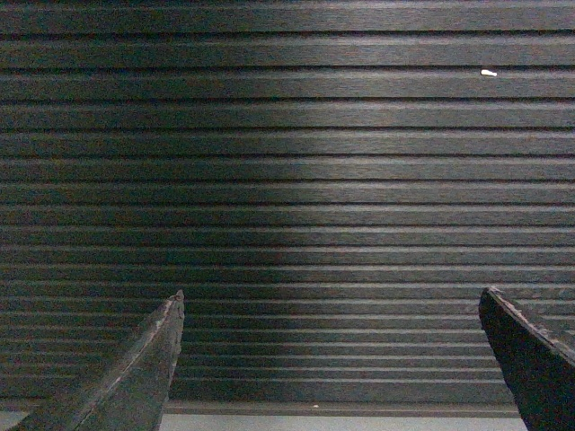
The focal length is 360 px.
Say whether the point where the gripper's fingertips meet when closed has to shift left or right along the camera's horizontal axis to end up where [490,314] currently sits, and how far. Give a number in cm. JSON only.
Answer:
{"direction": "right", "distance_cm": 4.1}

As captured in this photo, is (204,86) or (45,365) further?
(45,365)

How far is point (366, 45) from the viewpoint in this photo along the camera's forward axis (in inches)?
10.51

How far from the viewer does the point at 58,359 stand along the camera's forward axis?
444 millimetres

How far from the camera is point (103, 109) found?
292 mm

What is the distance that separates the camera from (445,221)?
345 mm

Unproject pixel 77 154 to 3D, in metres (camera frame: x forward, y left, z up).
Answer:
(0.314, 0.189, 0.060)

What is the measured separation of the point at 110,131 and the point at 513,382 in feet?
1.054

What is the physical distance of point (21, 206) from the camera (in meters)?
0.343

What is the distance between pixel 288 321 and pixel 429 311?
15.9 cm

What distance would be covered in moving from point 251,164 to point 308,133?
57mm

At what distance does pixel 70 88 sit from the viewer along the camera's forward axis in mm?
286

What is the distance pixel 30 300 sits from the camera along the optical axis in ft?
1.320

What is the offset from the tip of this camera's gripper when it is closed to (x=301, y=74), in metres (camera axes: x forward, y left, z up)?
(0.176, 0.004, 0.138)

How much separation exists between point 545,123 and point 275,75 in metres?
0.223

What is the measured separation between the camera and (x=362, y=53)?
0.270 m

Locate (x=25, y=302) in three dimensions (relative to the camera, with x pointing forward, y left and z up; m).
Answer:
(0.404, 0.303, -0.089)

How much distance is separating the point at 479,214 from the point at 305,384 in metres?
0.262

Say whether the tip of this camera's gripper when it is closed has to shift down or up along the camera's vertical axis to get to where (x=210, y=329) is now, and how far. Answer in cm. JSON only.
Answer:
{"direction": "down", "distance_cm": 10.2}

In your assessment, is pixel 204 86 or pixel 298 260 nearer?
pixel 204 86

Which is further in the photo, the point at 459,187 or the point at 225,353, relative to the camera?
the point at 225,353

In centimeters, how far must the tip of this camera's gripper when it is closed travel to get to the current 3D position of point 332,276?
28.5

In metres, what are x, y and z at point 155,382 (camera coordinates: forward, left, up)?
(0.084, 0.032, -0.037)

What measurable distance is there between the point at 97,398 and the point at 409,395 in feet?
1.417

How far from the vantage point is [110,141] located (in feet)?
1.005
